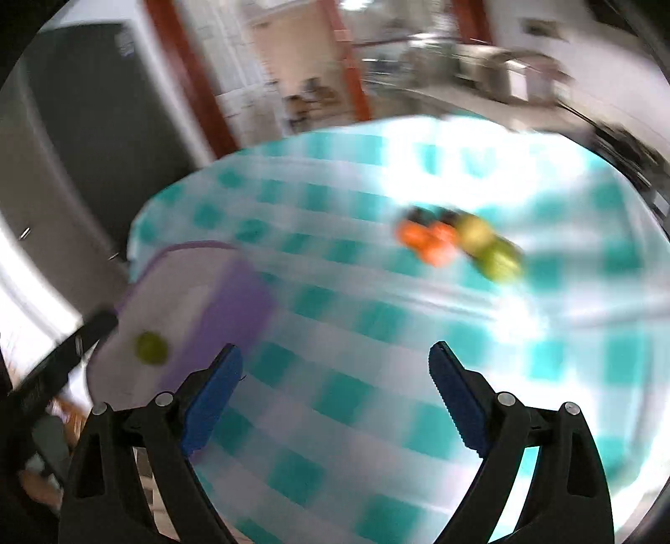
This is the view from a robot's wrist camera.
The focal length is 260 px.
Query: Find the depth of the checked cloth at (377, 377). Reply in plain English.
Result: From the lens, the checked cloth at (377, 377) is about 30.1 cm away.
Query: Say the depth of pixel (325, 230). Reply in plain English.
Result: Seen from the camera, pixel (325, 230) lies at a depth of 52.8 cm.
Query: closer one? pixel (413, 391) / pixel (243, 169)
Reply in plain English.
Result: Of the two, pixel (413, 391) and pixel (243, 169), the one nearest the camera is pixel (413, 391).
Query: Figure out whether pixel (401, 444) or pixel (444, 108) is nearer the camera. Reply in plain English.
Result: Between pixel (444, 108) and pixel (401, 444), the lens is nearest to pixel (401, 444).
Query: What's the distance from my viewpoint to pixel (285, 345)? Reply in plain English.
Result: The depth at pixel (285, 345) is 36.7 cm.
